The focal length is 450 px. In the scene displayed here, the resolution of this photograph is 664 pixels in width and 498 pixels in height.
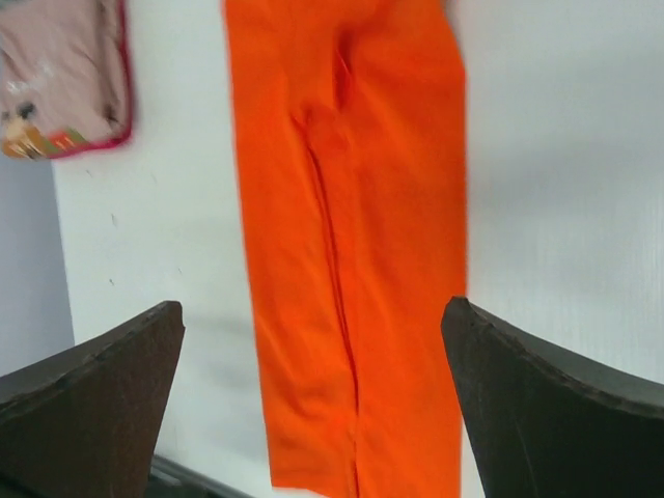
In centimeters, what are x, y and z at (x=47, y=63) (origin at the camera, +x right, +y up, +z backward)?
(-37.6, 24.4, -57.0)

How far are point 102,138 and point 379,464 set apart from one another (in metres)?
0.480

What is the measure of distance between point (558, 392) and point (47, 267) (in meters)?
0.837

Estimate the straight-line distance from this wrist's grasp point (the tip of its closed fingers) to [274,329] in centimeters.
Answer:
33.8

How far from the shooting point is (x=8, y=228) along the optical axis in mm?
689

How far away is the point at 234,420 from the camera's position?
52.6cm

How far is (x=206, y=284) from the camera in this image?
0.532 metres

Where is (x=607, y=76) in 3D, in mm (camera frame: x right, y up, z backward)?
(182, 115, -303)

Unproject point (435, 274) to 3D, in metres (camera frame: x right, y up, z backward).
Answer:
(0.085, -0.020, -0.379)

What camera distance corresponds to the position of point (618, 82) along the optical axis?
0.300m

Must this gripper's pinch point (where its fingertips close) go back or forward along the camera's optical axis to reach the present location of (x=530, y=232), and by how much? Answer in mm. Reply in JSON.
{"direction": "forward", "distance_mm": 189}

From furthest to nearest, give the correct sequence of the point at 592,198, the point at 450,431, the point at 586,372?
1. the point at 450,431
2. the point at 592,198
3. the point at 586,372

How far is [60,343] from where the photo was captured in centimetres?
75.4

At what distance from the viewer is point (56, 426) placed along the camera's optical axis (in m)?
0.075

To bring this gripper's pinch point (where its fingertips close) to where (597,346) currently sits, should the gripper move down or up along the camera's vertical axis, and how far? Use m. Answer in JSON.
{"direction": "down", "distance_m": 0.052}

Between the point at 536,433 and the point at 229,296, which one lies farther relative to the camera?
the point at 229,296

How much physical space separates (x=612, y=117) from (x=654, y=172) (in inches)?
1.75

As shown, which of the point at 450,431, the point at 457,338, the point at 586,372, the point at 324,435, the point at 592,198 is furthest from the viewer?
the point at 324,435

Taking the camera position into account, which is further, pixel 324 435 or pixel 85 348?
pixel 324 435

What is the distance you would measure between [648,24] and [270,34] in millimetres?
314

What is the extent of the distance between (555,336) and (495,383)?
0.262 meters

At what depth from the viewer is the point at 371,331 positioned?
41.5 centimetres

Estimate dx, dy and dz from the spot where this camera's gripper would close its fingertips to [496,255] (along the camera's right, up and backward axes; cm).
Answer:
(13.5, 1.2, -20.3)

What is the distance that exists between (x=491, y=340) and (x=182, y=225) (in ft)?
1.628

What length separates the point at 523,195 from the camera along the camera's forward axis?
33.8cm

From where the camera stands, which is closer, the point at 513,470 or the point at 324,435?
the point at 513,470

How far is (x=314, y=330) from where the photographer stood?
17.60 inches
